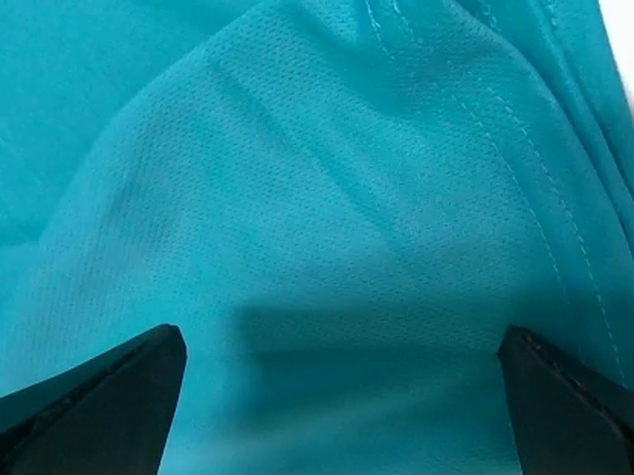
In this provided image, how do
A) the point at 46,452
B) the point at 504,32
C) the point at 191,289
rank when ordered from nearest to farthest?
the point at 46,452 < the point at 504,32 < the point at 191,289

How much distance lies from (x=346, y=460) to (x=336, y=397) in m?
0.02

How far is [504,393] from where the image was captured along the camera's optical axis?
14.6 centimetres

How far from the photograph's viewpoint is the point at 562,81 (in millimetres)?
126

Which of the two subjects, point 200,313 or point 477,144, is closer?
point 477,144

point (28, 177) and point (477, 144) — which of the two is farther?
point (28, 177)

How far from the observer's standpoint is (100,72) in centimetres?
16.7

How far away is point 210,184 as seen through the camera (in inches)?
6.11

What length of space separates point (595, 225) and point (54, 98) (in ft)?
0.47

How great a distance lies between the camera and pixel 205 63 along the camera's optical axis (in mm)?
150

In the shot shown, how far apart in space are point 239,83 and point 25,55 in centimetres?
6.8

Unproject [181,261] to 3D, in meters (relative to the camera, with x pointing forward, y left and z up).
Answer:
(0.162, 0.036, -0.007)

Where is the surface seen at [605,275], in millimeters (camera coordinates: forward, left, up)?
(129, -65, -9)

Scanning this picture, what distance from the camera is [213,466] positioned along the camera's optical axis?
0.18 meters

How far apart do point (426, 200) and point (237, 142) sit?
4.9 centimetres

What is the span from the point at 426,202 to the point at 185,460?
10.8cm

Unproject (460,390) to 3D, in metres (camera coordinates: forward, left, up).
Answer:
(0.147, -0.036, -0.039)

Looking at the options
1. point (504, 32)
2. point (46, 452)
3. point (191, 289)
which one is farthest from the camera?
point (191, 289)

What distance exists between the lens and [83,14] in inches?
6.53

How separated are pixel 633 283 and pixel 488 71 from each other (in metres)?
0.06

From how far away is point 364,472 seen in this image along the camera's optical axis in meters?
0.16

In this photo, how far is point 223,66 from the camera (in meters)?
0.15

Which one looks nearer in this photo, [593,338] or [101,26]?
[593,338]
